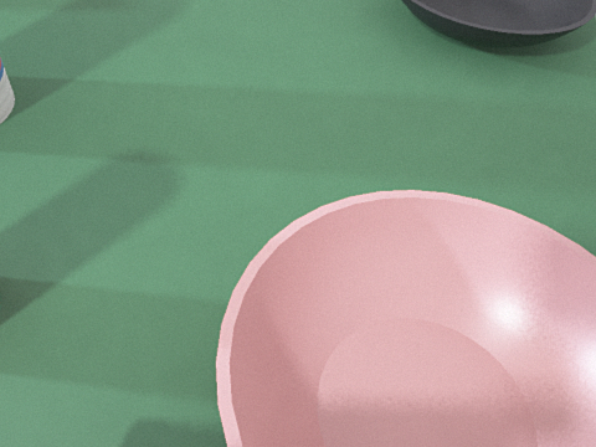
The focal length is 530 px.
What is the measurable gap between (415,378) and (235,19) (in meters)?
0.21

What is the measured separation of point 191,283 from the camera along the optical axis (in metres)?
0.17

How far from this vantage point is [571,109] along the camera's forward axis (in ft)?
0.84

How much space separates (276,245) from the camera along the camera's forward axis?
143mm

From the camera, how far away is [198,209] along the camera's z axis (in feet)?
0.63

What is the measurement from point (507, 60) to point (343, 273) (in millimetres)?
182

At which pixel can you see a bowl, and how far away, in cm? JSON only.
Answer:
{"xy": [433, 334], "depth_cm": 16.4}

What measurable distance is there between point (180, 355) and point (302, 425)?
42mm

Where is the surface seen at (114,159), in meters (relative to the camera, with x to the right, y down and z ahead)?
(-0.073, -0.026, 0.206)

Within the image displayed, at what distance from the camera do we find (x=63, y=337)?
0.15 m

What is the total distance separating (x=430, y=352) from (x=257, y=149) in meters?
0.11

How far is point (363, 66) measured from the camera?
0.27 meters

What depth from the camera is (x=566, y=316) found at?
0.506 ft

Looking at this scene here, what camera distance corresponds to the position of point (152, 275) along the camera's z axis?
172 mm

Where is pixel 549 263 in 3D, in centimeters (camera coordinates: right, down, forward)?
(7.2, 1.2, 15.7)
